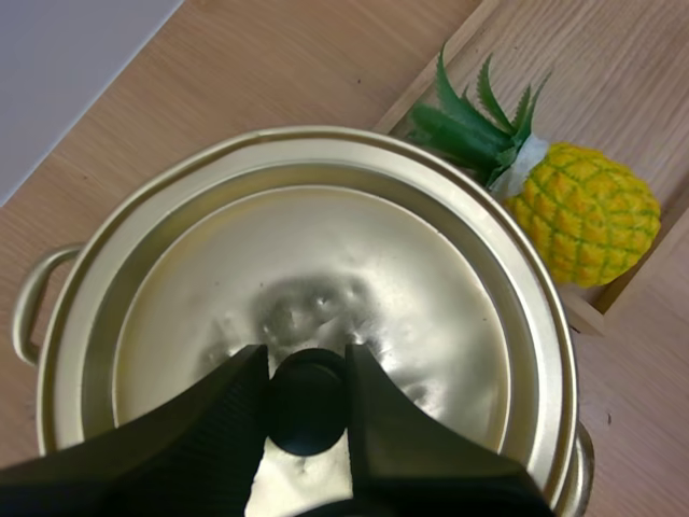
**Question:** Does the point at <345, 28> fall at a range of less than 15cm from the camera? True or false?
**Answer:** False.

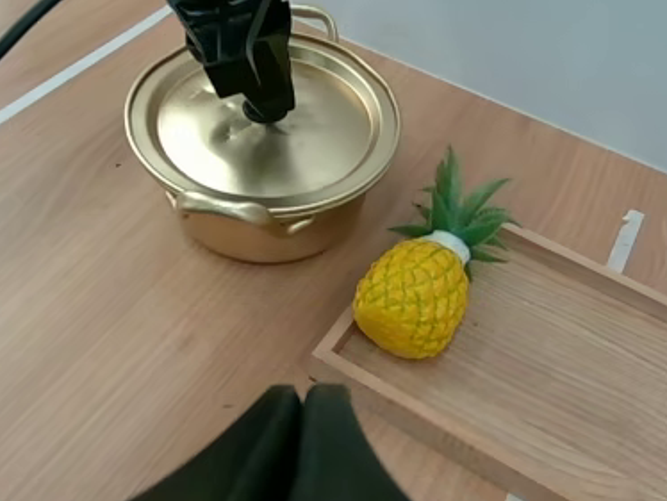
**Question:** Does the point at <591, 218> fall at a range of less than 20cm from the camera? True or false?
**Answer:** False.

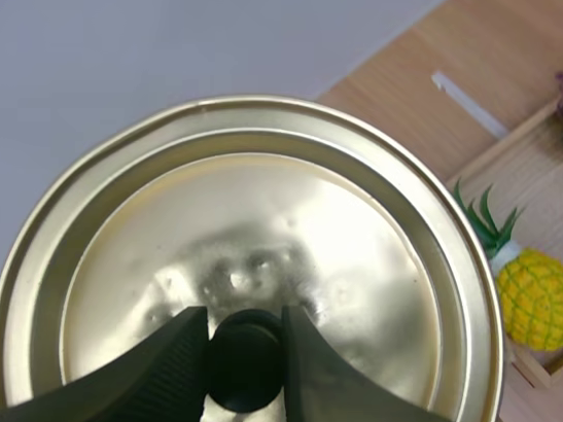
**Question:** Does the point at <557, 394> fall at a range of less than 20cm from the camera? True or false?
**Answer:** False.

